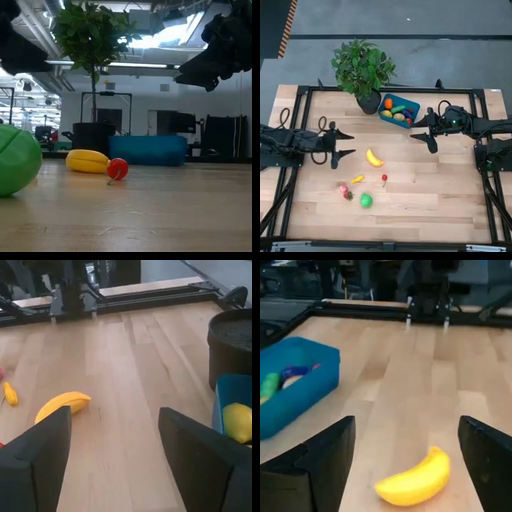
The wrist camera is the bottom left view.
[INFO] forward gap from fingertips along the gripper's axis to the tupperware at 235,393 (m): 0.17
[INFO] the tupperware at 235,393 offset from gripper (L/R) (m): right 0.17
